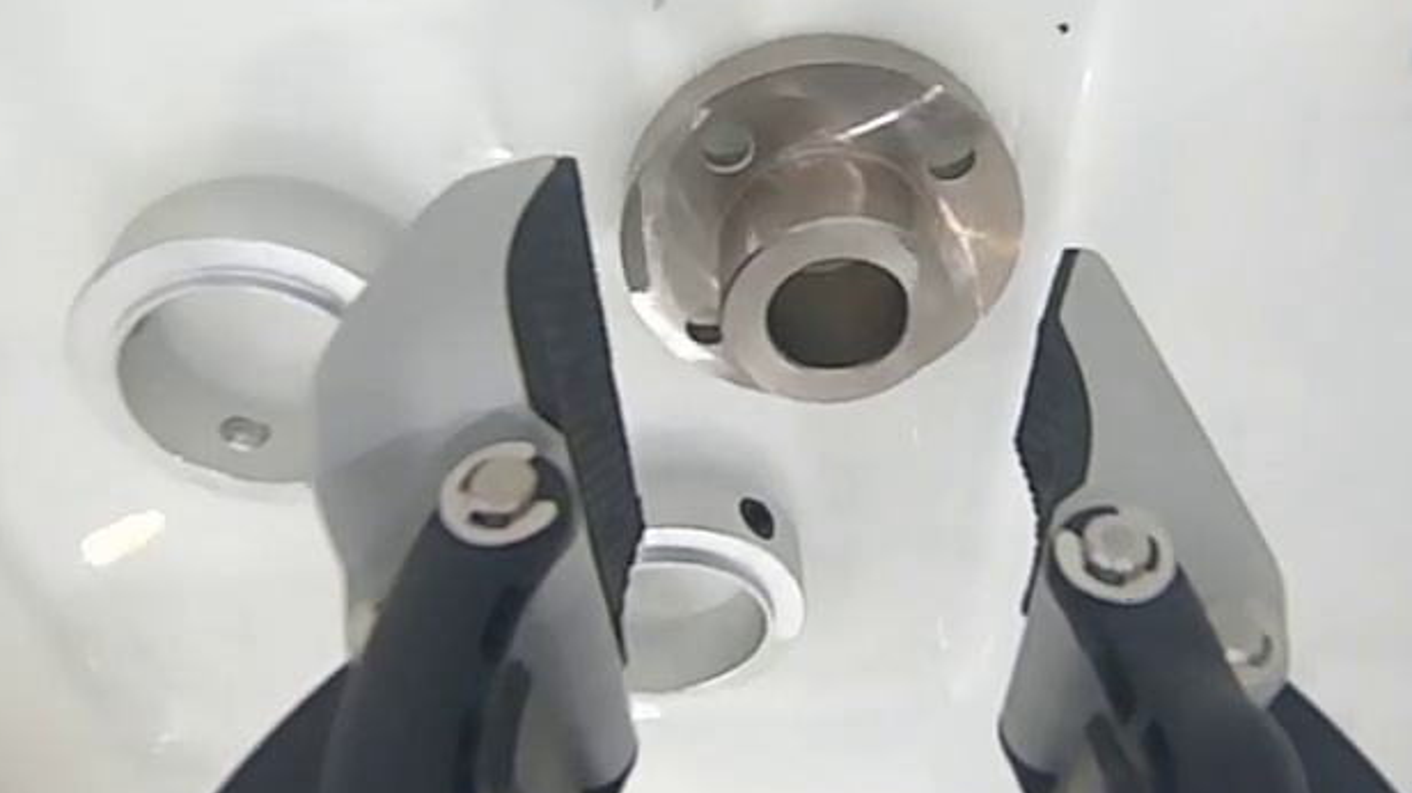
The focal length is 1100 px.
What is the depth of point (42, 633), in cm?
19.6
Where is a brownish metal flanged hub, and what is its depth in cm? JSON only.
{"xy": [824, 237], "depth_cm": 13.0}
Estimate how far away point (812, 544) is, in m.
0.20
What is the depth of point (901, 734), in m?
0.24
